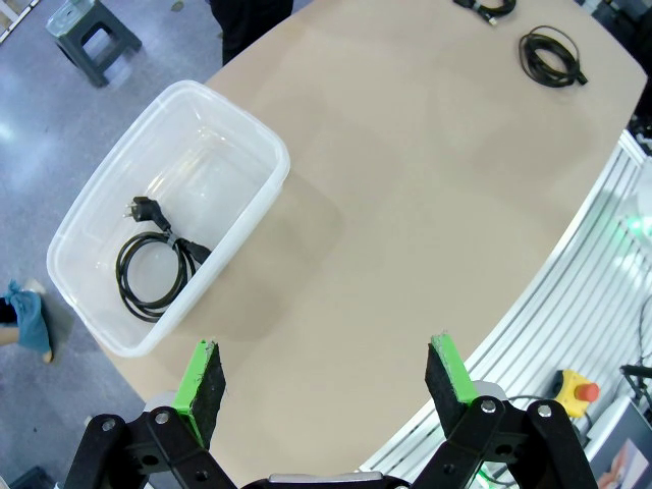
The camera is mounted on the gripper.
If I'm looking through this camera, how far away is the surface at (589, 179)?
About 52.4 cm.
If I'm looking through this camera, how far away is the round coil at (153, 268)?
About 50.5 cm.
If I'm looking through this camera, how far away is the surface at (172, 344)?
About 50.4 cm.
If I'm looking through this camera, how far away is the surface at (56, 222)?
About 149.3 cm.
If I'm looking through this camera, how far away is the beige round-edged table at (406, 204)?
About 52.3 cm.
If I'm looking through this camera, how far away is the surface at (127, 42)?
About 152.1 cm.
